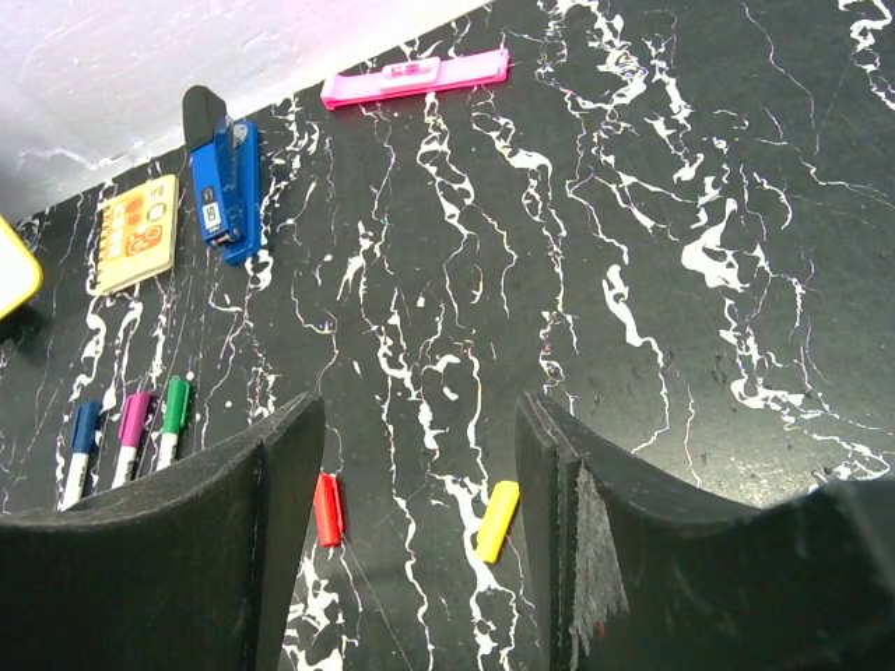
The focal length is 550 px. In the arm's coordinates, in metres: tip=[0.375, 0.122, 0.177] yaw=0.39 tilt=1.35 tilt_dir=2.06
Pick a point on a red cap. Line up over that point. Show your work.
Red cap: at (327, 509)
Going straight down, the gripper lands at: (548, 496)
Offset right in the image ≈ -0.126 m
Offset up in the image ≈ 0.000 m
Image right, in the arm's axes = (cos(yaw), sin(yaw)) = (cos(0.39), sin(0.39)) = (0.925, 0.380)
Image up, in the arm's axes = (-sin(yaw), cos(yaw)) = (-0.380, 0.925)
Move = offset right × image right + offset up × image up = -0.126 × (0.925, 0.380) + 0.000 × (-0.380, 0.925) = (-0.117, -0.048) m
New position = tip + move = (0.375, 0.122) + (-0.117, -0.048) = (0.258, 0.074) m
Length of the move = √((-0.117)² + (-0.048)²) = 0.126 m
Already lined up (within 0.02 m)? 0.126 ≥ 0.02, so no
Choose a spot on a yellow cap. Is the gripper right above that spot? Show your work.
Yellow cap: at (497, 520)
Going straight down, the gripper lands at: (548, 496)
Offset right in the image ≈ -0.025 m
Offset up in the image ≈ -0.011 m
Image right, in the arm's axes = (cos(yaw), sin(yaw)) = (cos(0.39), sin(0.39)) = (0.925, 0.380)
Image up, in the arm's axes = (-sin(yaw), cos(yaw)) = (-0.380, 0.925)
Move = offset right × image right + offset up × image up = -0.025 × (0.925, 0.380) + (-0.011) × (-0.380, 0.925) = (-0.019, -0.020) m
New position = tip + move = (0.375, 0.122) + (-0.019, -0.020) = (0.356, 0.102) m
Length of the move = √((-0.019)² + (-0.020)²) = 0.028 m
Lined up (within 0.02 m)? 0.028 ≥ 0.02, so no
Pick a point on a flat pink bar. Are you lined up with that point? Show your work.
Flat pink bar: at (416, 78)
Going straight down, the gripper lands at: (548, 496)
Offset right in the image ≈ -0.072 m
Offset up in the image ≈ 0.320 m
Image right, in the arm's axes = (cos(yaw), sin(yaw)) = (cos(0.39), sin(0.39)) = (0.925, 0.380)
Image up, in the arm's axes = (-sin(yaw), cos(yaw)) = (-0.380, 0.925)
Move = offset right × image right + offset up × image up = -0.072 × (0.925, 0.380) + 0.320 × (-0.380, 0.925) = (-0.188, 0.269) m
New position = tip + move = (0.375, 0.122) + (-0.188, 0.269) = (0.187, 0.391) m
Length of the move = √((-0.188)² + 0.269²) = 0.328 m
Lined up (within 0.02 m)? 0.328 ≥ 0.02, so no
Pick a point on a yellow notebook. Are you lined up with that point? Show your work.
Yellow notebook: at (137, 234)
Going straight down, the gripper lands at: (548, 496)
Offset right in the image ≈ -0.338 m
Offset up in the image ≈ 0.245 m
Image right, in the arm's axes = (cos(yaw), sin(yaw)) = (cos(0.39), sin(0.39)) = (0.925, 0.380)
Image up, in the arm's axes = (-sin(yaw), cos(yaw)) = (-0.380, 0.925)
Move = offset right × image right + offset up × image up = -0.338 × (0.925, 0.380) + 0.245 × (-0.380, 0.925) = (-0.406, 0.098) m
New position = tip + move = (0.375, 0.122) + (-0.406, 0.098) = (-0.031, 0.220) m
Length of the move = √((-0.406)² + 0.098²) = 0.418 m
Lined up (within 0.02 m)? 0.418 ≥ 0.02, so no
